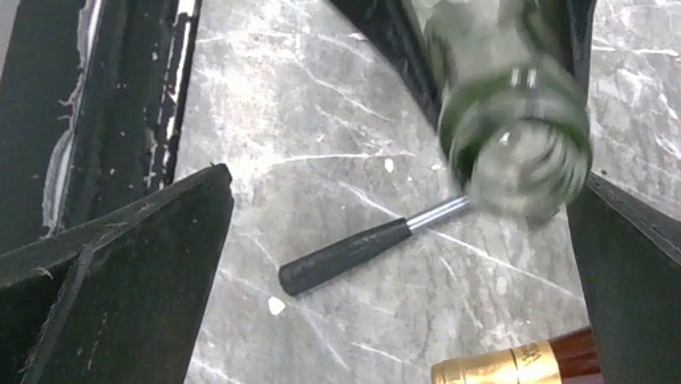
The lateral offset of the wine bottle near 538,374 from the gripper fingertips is 6 cm to the right.
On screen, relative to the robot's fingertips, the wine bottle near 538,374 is lower.
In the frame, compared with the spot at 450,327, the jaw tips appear higher.
